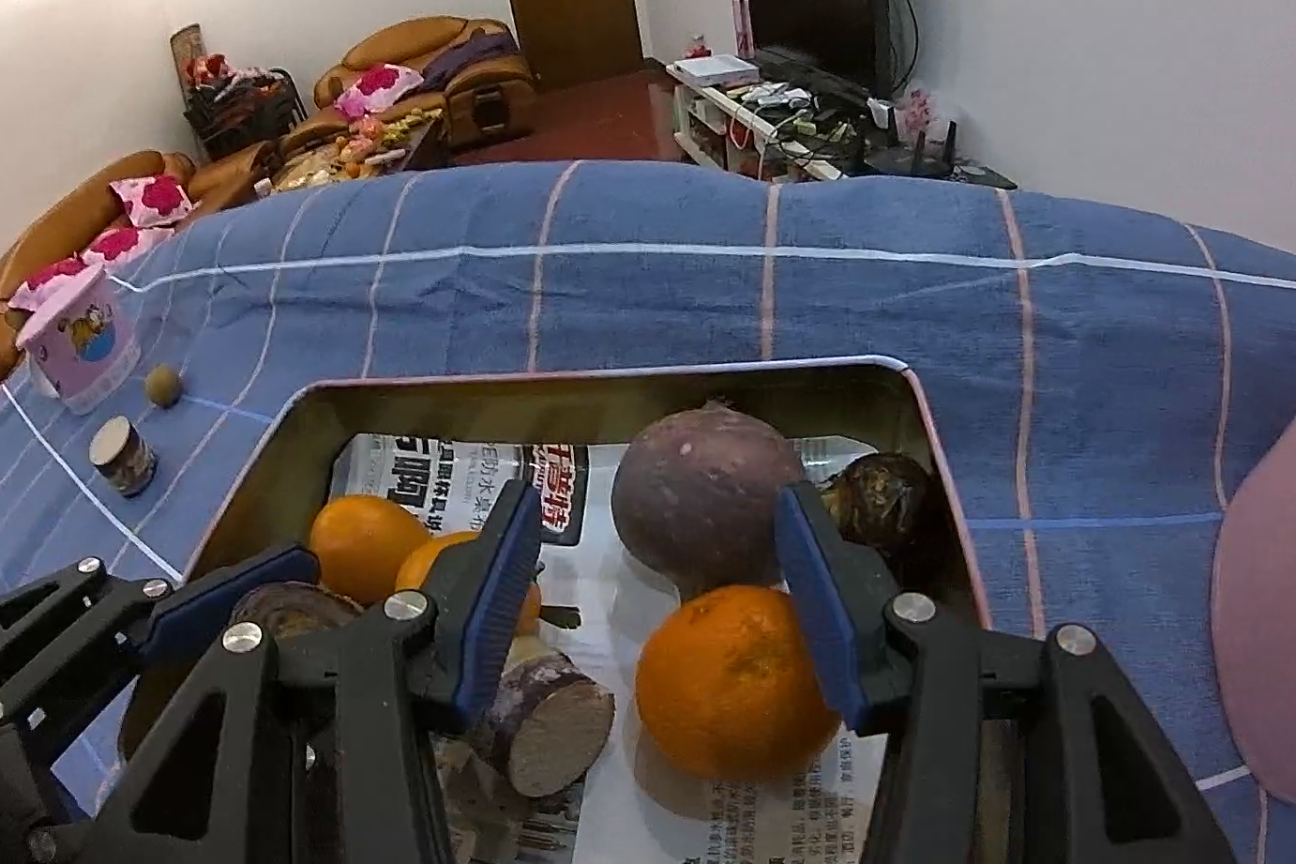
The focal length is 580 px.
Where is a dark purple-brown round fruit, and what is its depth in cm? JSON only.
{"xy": [697, 485], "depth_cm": 12.6}
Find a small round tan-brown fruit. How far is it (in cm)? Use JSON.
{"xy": [166, 387], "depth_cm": 25.5}
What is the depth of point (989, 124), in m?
1.058
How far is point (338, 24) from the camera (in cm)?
317.6
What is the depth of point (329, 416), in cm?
18.4
